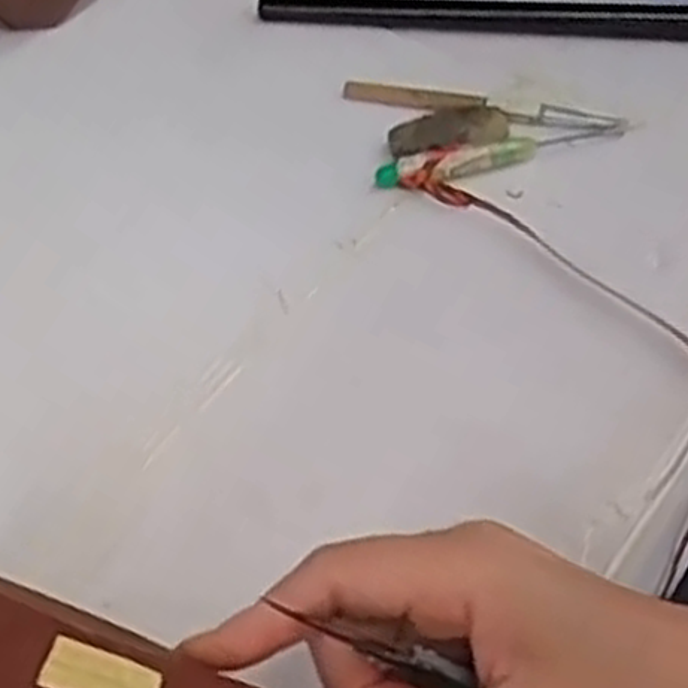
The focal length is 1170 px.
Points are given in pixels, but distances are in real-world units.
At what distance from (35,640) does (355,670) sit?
8.4 cm

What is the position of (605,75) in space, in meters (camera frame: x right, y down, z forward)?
(0.127, -0.131, 0.564)

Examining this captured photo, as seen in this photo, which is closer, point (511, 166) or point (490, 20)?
point (511, 166)

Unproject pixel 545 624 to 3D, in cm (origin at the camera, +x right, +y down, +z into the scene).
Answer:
(5.0, 7.0, 29.5)

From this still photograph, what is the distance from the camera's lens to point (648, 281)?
46.5cm

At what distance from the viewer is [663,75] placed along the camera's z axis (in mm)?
561

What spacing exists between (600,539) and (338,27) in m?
0.308

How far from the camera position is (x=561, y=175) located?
1.635 ft

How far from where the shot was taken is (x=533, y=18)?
22.15 inches

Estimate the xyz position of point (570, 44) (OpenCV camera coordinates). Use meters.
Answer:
(0.111, -0.146, 0.564)

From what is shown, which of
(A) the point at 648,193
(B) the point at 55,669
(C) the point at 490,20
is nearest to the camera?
(B) the point at 55,669

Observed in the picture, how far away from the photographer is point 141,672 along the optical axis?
287 mm

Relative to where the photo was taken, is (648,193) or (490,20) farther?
(490,20)

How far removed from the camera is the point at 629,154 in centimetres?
49.3

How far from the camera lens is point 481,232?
18.76 inches

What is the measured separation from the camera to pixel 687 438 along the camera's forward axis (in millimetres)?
419

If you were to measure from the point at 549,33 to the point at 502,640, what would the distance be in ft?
1.160

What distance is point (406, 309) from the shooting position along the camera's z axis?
452mm

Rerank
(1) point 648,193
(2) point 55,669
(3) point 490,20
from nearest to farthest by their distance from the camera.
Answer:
(2) point 55,669, (1) point 648,193, (3) point 490,20

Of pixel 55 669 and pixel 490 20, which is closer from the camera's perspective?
pixel 55 669

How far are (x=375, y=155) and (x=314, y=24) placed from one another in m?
0.104

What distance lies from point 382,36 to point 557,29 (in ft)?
0.281

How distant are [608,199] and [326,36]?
0.183 m
